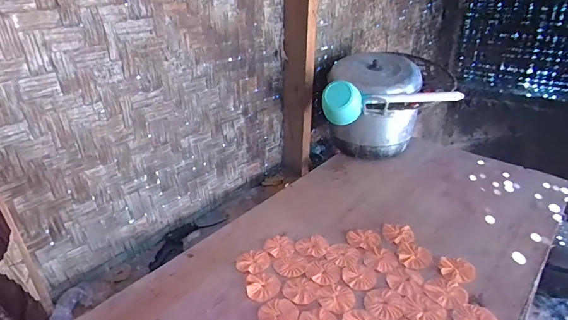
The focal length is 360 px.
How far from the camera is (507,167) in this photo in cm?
112.9

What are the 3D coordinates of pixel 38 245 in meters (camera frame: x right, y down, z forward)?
(-0.543, 0.188, 0.802)

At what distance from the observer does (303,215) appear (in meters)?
0.992

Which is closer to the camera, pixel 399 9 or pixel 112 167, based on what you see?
pixel 112 167

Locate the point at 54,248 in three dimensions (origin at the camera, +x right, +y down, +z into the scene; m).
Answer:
(-0.527, 0.202, 0.832)

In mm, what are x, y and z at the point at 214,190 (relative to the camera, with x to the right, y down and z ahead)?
(-219, 95, 1148)

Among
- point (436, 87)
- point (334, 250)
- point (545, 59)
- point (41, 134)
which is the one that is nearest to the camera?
point (41, 134)

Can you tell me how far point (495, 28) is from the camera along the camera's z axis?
194.3 centimetres

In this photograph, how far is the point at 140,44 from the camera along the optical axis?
81.2 centimetres

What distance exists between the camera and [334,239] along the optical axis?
91.4cm

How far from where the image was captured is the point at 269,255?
0.851 meters

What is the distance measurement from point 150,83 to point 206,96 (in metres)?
0.174

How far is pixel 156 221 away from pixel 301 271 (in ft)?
1.501

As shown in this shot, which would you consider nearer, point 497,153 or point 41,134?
point 41,134

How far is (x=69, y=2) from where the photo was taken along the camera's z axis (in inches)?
26.99

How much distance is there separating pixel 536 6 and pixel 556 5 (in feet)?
0.256

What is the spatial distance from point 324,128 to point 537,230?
75.5 cm

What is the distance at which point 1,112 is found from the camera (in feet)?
2.194

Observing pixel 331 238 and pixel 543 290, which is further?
pixel 543 290

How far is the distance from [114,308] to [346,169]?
750mm

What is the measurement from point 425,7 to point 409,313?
158.6 cm

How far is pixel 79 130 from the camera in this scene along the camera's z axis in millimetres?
788

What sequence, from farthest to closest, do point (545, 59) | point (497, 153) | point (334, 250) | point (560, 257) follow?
point (497, 153) > point (545, 59) > point (560, 257) > point (334, 250)
